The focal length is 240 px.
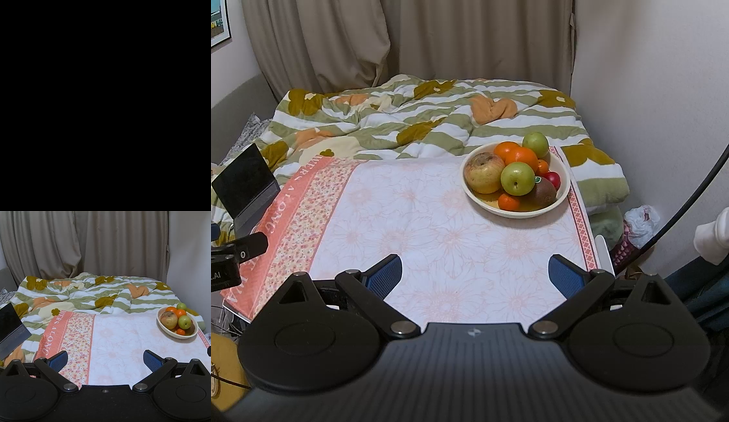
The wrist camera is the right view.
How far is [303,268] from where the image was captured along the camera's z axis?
0.334 meters

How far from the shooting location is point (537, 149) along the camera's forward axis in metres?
0.438

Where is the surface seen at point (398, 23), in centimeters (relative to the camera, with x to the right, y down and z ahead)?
(-44.9, -105.4, 111.6)

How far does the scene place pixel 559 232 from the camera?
1.250 ft

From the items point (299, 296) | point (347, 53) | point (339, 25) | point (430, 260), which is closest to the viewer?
point (299, 296)

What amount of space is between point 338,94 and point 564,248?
5.027ft

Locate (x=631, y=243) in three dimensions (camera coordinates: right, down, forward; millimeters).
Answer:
(561, 154, 717)

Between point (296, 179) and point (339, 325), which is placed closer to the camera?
point (339, 325)

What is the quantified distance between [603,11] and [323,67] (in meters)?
1.641

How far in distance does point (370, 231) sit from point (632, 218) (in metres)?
0.810

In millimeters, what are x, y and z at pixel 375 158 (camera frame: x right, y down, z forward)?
(-360, -150, 829)

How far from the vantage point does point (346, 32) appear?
3.391 feet

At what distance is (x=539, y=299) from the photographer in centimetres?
30.6

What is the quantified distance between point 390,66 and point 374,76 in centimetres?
12.1

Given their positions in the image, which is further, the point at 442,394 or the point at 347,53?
the point at 347,53

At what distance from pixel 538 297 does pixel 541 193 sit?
0.549 ft

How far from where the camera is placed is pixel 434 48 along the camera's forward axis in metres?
1.300

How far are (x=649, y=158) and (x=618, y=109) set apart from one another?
29.0cm

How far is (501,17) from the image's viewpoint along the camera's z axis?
1125mm

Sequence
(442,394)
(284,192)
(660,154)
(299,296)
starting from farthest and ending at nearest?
(660,154) > (284,192) > (299,296) > (442,394)

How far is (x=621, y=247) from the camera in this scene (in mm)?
776

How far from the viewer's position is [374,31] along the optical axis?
41.77 inches

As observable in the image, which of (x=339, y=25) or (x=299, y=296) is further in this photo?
(x=339, y=25)
